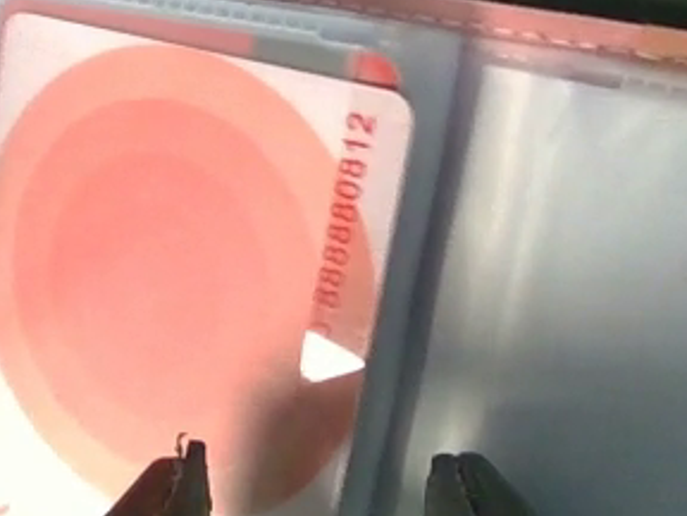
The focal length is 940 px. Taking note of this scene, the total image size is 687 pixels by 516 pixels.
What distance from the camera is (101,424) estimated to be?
114 mm

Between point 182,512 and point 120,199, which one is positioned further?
point 120,199

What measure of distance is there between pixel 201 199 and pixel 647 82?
4.9 cm

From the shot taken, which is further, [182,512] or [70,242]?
[70,242]

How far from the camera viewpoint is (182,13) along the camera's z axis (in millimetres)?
105

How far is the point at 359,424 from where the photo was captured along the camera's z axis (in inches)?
4.04

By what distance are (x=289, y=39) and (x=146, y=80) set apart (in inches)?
0.72

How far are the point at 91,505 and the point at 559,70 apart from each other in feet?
0.248

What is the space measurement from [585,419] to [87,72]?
0.224 ft

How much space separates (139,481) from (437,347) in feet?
0.114

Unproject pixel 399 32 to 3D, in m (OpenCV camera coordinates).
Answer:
(0.006, -0.024, 0.098)

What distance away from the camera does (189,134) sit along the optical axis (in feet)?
0.343

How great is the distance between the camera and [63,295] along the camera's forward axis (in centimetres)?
11.5

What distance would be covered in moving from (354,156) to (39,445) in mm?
57

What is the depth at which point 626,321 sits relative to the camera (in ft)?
0.311

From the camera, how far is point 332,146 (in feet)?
0.323

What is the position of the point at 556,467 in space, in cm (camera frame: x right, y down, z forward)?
(2.2, 2.2, 10.1)

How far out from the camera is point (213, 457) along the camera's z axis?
0.108 m

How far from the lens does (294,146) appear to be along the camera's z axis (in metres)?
0.100

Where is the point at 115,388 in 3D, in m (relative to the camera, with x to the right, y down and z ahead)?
(-0.028, 0.016, 0.113)
